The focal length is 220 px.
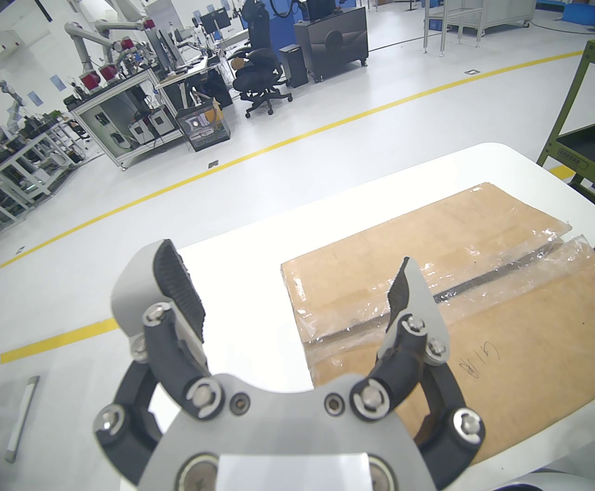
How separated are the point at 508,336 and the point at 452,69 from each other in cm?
335.7

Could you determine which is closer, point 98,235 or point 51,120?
point 98,235

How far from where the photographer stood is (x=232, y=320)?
1.507 feet

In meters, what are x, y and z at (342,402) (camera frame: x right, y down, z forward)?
(0.015, 0.044, 0.062)

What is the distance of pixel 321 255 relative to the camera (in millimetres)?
297

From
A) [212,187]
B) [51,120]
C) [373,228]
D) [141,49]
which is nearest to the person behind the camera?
[373,228]

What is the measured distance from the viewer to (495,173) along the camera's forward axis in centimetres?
49.9

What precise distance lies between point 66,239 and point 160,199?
1132 mm

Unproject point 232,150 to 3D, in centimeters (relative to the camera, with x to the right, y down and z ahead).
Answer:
(-61.0, -104.1, 237.9)

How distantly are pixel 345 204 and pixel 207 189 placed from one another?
1736 millimetres

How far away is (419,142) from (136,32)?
3.75m

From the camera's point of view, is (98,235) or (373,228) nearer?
(373,228)

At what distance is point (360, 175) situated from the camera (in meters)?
1.60

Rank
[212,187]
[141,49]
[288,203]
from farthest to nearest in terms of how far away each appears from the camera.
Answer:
[141,49]
[212,187]
[288,203]

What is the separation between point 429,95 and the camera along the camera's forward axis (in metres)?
2.07

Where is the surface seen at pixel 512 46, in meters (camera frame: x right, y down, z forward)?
(2.804, -2.524, 2.371)

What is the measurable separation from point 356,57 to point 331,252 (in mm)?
3753

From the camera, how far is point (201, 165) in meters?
2.34

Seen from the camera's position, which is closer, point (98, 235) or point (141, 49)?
point (98, 235)

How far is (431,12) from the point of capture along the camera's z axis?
2.69 meters

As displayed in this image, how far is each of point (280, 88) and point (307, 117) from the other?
52.69 inches

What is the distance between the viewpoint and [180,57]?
8.989ft

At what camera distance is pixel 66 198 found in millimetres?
2917
